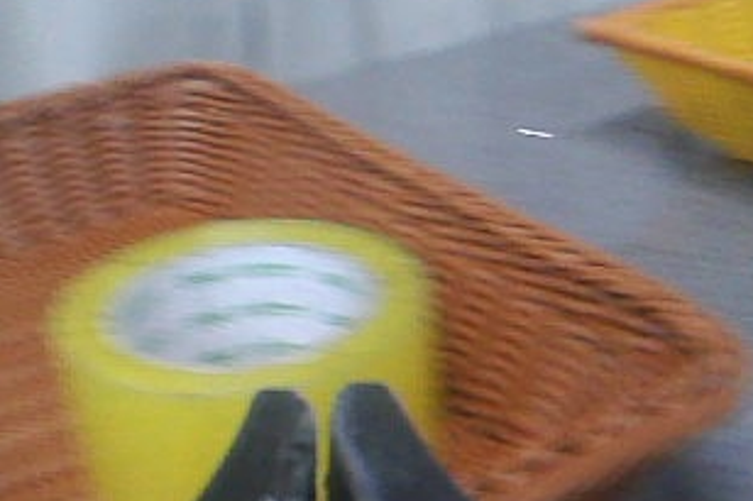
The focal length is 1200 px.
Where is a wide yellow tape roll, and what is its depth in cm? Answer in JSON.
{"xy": [204, 316], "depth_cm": 37.8}
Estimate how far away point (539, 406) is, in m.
0.358
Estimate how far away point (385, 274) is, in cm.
35.6
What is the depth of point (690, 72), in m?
0.528
